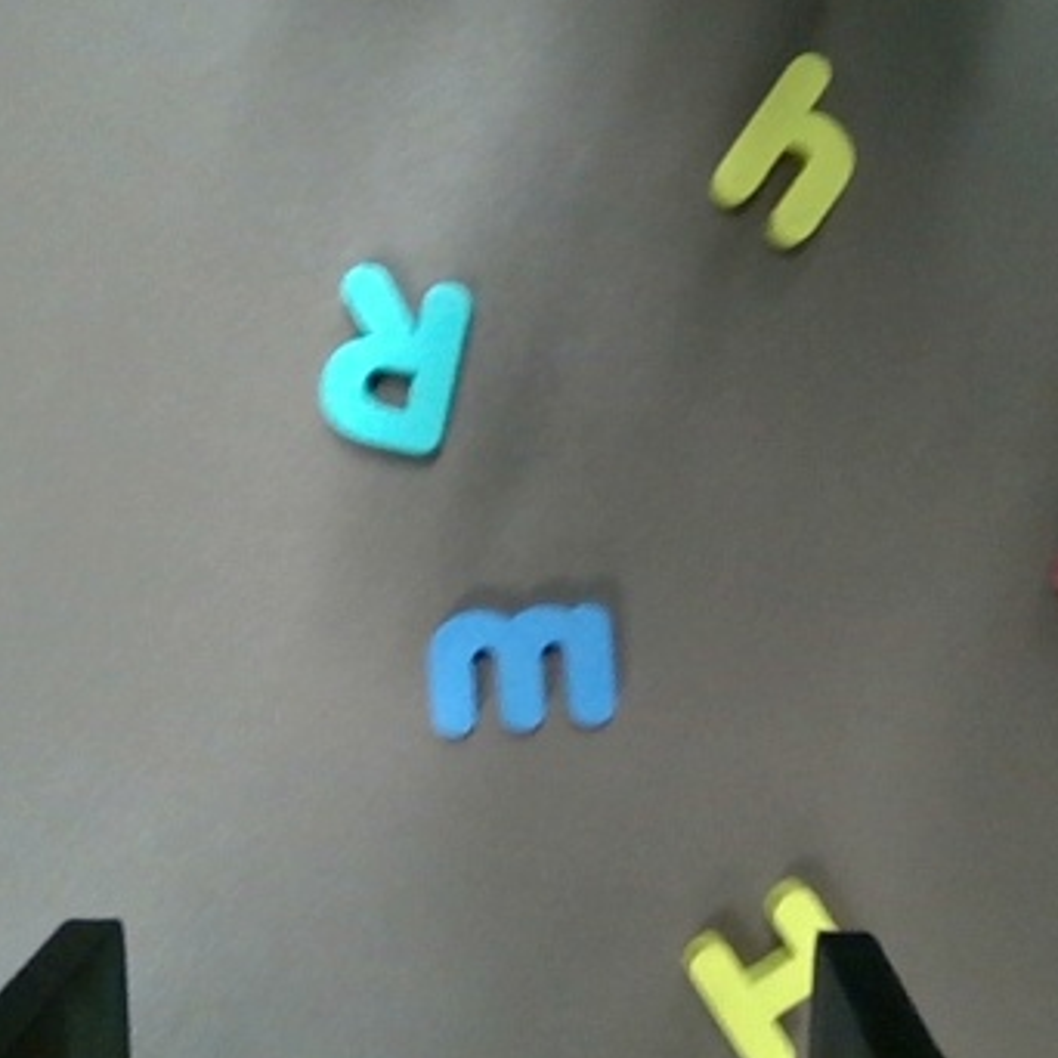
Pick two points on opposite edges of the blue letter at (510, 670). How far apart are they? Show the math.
Physical span ≈ 3.7 cm
Edges: (427, 676), (615, 663)
Span in the image = sqrt((615 - 427)^2 + (676 - 663)^2) = 188 px
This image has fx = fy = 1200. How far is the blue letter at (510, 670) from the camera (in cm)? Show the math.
Distance from the camera = focal length * physical span / span in the image = 1200 * 3.7 / 188 = 23.6 cm
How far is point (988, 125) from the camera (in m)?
0.248
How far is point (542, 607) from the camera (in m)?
0.245
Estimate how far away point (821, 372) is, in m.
0.247
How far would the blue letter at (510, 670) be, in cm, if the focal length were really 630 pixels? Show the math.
Distance from the camera = focal length * physical span / span in the image = 630 * 3.7 / 188 = 12.4 cm
